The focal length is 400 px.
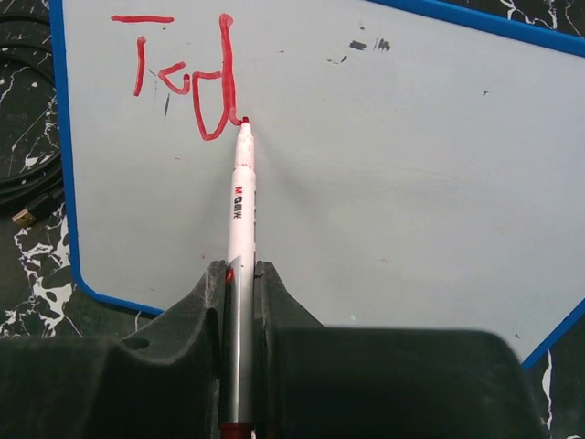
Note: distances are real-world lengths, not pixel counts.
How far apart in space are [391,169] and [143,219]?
0.135 meters

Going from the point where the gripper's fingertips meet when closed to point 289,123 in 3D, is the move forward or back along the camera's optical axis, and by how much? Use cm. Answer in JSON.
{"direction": "forward", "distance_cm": 3.6}

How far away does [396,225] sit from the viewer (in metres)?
0.211

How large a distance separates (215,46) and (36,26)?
28.1 cm

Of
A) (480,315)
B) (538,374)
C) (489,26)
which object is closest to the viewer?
(489,26)

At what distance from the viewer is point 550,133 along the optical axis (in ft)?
0.597

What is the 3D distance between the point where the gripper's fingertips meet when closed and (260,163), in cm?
6.7

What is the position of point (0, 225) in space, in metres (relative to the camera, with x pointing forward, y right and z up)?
(0.279, -0.219, -0.004)

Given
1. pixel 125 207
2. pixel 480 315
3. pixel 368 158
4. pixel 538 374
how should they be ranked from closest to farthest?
pixel 368 158
pixel 125 207
pixel 480 315
pixel 538 374

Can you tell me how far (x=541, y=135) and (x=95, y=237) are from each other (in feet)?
0.773

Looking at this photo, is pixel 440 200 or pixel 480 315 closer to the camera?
pixel 440 200

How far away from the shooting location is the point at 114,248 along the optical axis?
0.753 feet

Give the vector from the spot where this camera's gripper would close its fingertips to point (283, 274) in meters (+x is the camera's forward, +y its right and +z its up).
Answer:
(0.084, 0.014, -0.013)

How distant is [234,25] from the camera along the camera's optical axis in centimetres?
16.3

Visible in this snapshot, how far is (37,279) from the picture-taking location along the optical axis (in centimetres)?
27.1

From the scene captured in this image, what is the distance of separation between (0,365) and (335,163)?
0.173m

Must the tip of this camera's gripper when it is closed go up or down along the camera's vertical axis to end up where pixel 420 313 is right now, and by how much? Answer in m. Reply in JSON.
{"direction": "down", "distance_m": 0.037}

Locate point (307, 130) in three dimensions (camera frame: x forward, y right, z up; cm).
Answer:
(18.6, 0.7, 4.1)

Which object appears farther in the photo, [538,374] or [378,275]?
[538,374]

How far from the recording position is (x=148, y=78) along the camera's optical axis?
17.5cm

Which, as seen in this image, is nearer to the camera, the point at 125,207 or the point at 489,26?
the point at 489,26

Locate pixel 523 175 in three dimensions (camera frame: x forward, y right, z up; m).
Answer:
(0.193, 0.108, 0.021)

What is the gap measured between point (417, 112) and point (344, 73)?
0.037 meters

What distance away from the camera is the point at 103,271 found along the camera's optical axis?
9.46 inches

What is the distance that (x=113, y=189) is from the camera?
20.8 cm

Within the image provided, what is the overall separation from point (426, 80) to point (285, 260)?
0.115 meters

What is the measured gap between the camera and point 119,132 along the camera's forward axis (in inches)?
7.48
